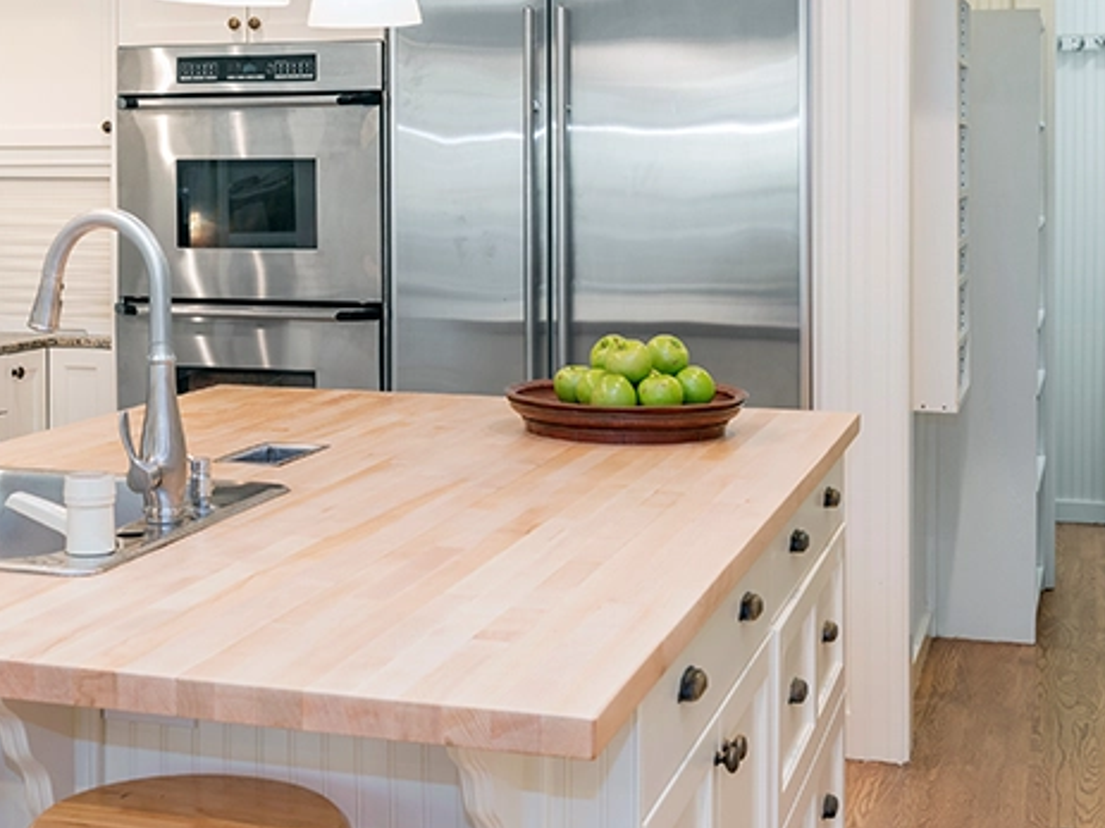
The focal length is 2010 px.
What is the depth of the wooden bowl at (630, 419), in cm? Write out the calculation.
Edges: (507, 401), (742, 407)
Physical span: about 37.7 cm
Span in the image = sqrt((742 - 507)^2 + (407 - 401)^2) = 235 px
Distance from the camera = focal length * physical span / span in the image = 2010 * 37.7 / 235 = 322.5 cm
